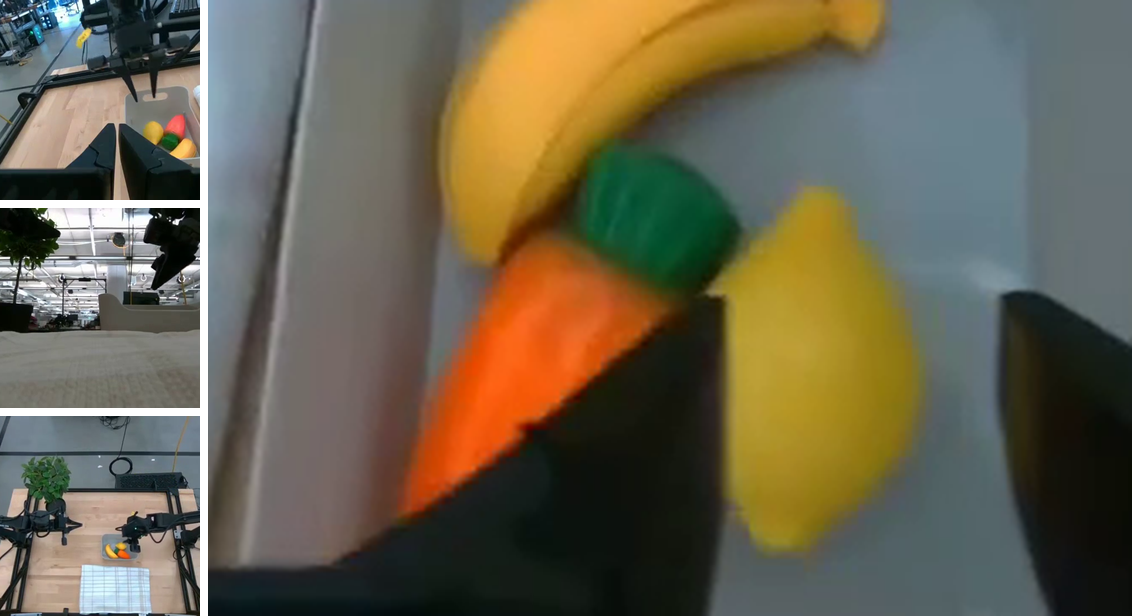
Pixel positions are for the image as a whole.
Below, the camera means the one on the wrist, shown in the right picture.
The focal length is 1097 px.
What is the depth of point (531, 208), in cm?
20.3
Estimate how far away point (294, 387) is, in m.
0.178
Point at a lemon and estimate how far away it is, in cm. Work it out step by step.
Position in the image: (818, 366)
Opposite edges: (810, 191), (831, 529)
Span in the image = √((831 − 810)² + (529 − 191)²) = 339 px
Real span ≈ 5.7 cm
Distance = focal length × real span ÷ span in the image = 1097 × 5.7 ÷ 339 = 18.4 cm
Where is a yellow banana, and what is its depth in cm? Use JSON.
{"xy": [632, 45], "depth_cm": 20.3}
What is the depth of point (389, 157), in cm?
20.8
